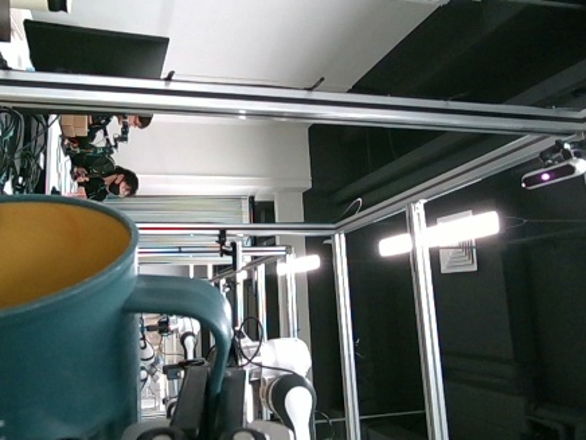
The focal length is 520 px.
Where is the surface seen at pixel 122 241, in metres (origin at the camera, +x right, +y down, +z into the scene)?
(-0.050, 0.006, 0.148)

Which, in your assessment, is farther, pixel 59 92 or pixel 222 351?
pixel 59 92

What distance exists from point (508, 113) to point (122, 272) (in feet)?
3.09

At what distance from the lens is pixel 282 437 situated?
131mm

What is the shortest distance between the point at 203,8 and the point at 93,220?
154.79 inches

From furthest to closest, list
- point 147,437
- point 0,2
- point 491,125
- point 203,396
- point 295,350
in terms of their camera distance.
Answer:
point 295,350 → point 491,125 → point 0,2 → point 203,396 → point 147,437

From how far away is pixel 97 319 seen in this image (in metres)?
0.11

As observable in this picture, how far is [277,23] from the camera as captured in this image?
4006mm

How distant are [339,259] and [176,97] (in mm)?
1435

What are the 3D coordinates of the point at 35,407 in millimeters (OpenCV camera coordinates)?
(-53, 38, 103)

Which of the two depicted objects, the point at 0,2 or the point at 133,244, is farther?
the point at 0,2

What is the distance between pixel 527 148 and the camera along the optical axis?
3.653 ft

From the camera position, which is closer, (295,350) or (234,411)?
(234,411)

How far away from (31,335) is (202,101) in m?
0.69

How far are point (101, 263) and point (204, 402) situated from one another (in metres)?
0.05

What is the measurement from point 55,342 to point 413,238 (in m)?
1.54

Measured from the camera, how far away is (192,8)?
3710mm

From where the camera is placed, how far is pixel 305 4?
3797 millimetres

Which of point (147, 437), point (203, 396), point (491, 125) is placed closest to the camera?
point (147, 437)

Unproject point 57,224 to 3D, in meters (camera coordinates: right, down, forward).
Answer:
(-0.076, 0.001, 0.163)

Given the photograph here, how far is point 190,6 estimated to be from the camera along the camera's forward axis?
12.102ft

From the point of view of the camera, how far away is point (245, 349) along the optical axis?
1.25 meters

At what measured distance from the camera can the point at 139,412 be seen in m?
0.14
